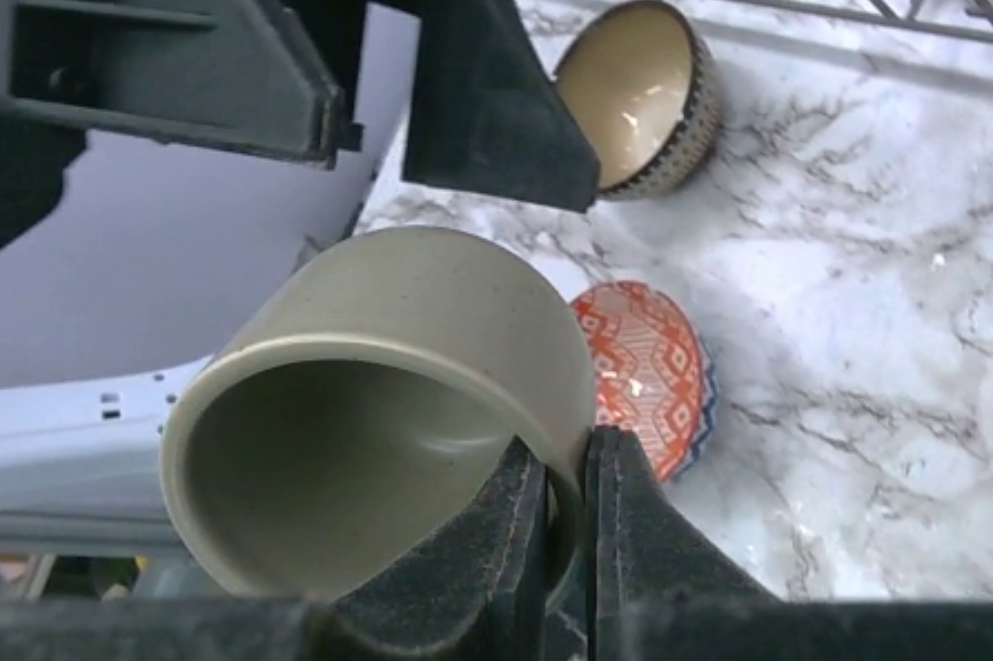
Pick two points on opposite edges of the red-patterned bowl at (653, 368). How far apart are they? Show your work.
True size ≈ 10.2 cm
Opposite edges: (631, 282), (672, 475)
Size in the image = √((672 - 631)² + (475 - 282)²) = 197 px
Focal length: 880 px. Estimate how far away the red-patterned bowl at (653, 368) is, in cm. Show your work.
Depth = focal length × true size / size in the image = 880 × 10.2 / 197 = 45.6 cm
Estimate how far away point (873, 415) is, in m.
0.403
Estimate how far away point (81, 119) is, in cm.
17.8
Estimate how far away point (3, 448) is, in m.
0.421
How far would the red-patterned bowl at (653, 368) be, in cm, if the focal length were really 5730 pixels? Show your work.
Depth = focal length × true size / size in the image = 5730 × 10.2 / 197 = 296.7 cm
